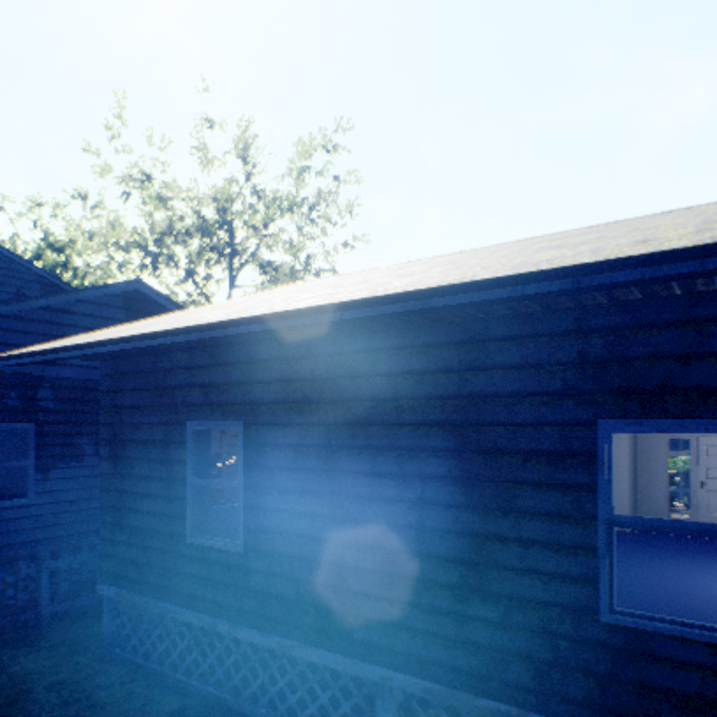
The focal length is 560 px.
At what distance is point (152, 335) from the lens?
5.81m

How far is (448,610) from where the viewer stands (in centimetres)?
508

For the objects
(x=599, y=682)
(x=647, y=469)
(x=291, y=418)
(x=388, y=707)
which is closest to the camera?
(x=599, y=682)

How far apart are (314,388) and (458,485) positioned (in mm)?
1942

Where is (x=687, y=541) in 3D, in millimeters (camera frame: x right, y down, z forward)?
(7036, 3996, 12153)

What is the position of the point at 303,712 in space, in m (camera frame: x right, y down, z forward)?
(-0.62, 4.02, 5.94)

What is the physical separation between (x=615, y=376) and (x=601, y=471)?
2.48 ft

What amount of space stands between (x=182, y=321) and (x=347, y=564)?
3370 millimetres

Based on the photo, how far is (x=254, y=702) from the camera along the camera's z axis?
667 centimetres

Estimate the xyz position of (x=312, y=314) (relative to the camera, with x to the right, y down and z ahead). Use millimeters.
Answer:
(-392, -337, 4697)

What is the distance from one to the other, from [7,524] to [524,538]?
32.3 feet

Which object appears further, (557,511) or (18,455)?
(18,455)

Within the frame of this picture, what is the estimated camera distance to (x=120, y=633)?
27.1ft

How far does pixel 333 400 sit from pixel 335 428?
30 cm

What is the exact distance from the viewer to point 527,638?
4.67 m

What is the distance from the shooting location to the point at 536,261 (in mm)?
4399

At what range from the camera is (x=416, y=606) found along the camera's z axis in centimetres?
525

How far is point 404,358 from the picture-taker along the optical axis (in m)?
5.61

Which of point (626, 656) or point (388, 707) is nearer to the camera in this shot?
point (626, 656)

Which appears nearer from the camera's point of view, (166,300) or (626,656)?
(626,656)

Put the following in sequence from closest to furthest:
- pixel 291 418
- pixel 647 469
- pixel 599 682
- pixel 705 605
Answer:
1. pixel 599 682
2. pixel 291 418
3. pixel 705 605
4. pixel 647 469

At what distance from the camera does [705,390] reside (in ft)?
13.8

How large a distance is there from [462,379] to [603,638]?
241cm
